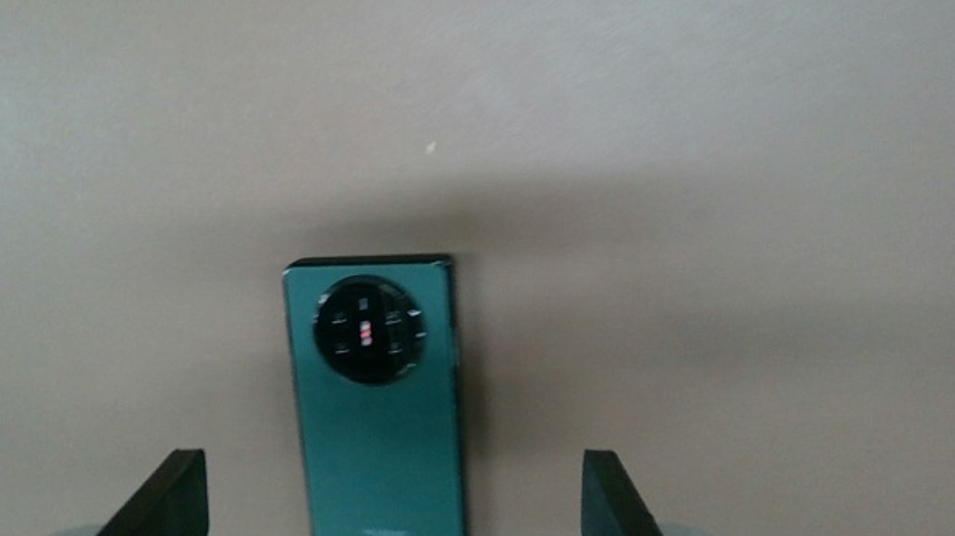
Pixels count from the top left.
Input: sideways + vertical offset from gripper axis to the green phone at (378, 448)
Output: 1.4 centimetres to the left / 4.1 centimetres down
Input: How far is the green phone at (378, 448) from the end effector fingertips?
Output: 11.0 centimetres
